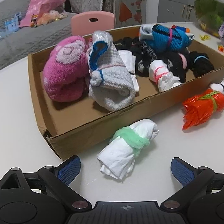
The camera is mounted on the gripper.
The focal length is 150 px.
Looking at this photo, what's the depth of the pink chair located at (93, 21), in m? 0.780
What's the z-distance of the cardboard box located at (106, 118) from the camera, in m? 0.142
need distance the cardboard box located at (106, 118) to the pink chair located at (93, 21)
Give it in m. 0.837
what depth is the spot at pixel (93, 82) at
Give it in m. 0.166
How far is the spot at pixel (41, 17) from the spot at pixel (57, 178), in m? 1.248
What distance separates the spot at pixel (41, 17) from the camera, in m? 0.923
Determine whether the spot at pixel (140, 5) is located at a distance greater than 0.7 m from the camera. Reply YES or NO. YES
